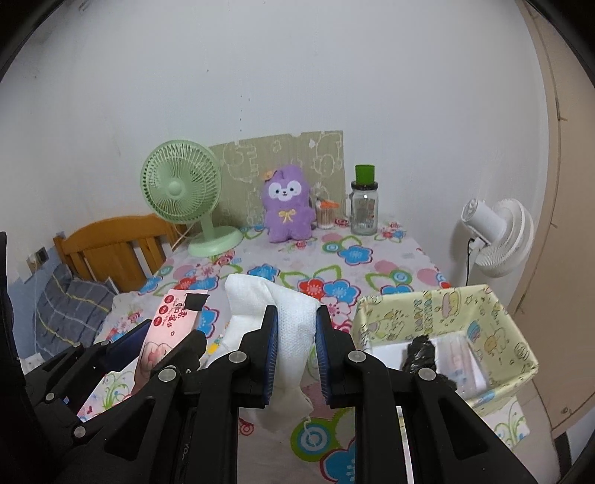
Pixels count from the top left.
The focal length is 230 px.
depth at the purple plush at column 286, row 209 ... 605 mm.
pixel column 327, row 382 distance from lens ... 71 mm.
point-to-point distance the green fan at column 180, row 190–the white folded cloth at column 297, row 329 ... 479 mm.
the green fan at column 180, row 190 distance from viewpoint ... 469 mm.
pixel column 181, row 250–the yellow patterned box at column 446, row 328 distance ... 711 mm.
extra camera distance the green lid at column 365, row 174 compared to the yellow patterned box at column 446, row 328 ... 278 mm.
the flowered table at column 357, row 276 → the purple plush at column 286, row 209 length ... 266 mm.
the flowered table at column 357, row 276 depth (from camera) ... 462 mm.
